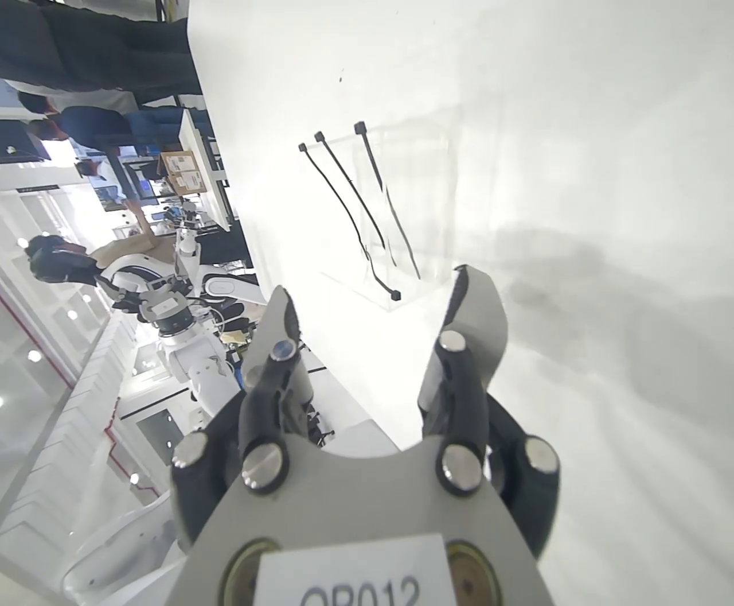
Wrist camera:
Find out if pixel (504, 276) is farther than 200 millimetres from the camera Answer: no
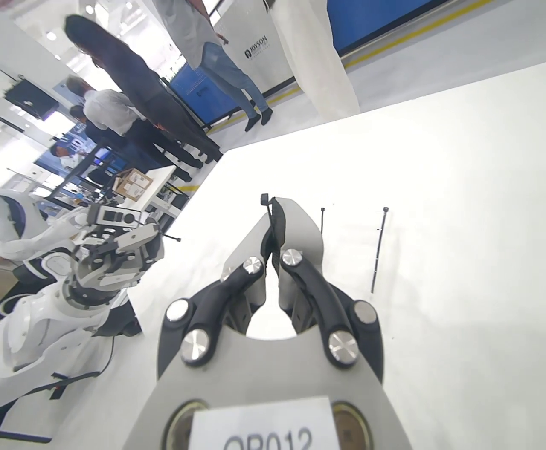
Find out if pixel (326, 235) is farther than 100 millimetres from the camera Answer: yes
